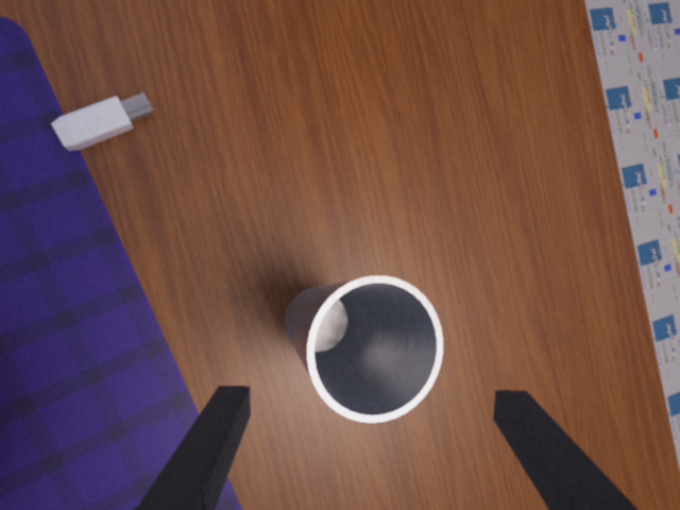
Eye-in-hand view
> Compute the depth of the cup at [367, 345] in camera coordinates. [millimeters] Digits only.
279
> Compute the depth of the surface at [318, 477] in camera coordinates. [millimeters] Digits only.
309
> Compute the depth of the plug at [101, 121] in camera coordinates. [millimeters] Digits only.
262
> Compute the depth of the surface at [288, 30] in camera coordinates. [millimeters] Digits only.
311
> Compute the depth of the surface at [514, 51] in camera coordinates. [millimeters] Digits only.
367
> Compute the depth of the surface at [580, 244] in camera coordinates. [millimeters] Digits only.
382
